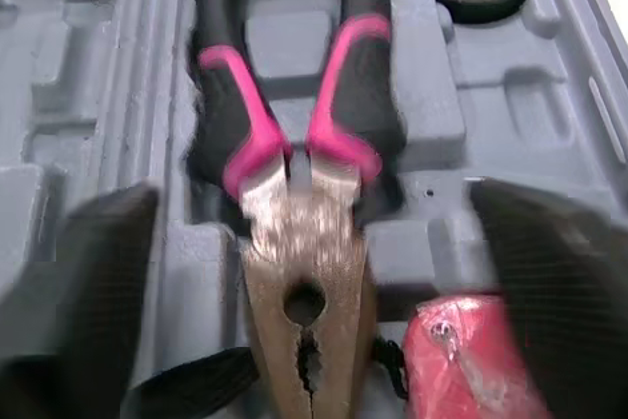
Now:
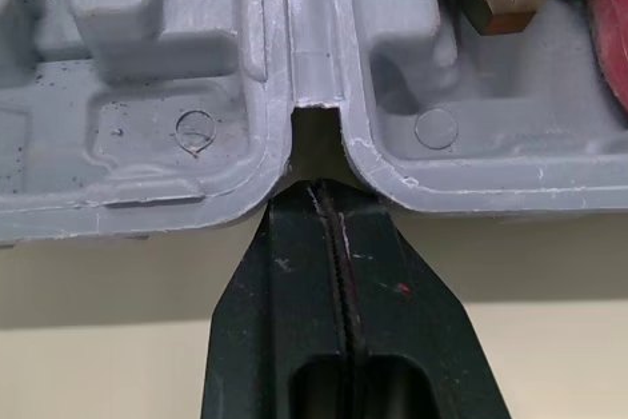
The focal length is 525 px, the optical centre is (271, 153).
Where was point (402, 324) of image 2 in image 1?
on the gripper
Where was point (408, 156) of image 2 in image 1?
out of view
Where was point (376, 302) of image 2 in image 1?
out of view
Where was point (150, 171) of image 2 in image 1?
out of view
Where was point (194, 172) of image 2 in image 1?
out of view
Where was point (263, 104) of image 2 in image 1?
out of view
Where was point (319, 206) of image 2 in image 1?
out of view
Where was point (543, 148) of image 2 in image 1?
out of view
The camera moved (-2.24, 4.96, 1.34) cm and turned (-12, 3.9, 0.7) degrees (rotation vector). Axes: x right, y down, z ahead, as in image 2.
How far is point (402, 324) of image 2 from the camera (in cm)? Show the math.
Match in image 1: it moves with the camera, so can't triangulate
Depth by eye ~ 6.0 cm
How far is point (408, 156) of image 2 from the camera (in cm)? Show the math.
Match in image 1: out of view, so can't triangulate
Depth by eye ~ 10.0 cm
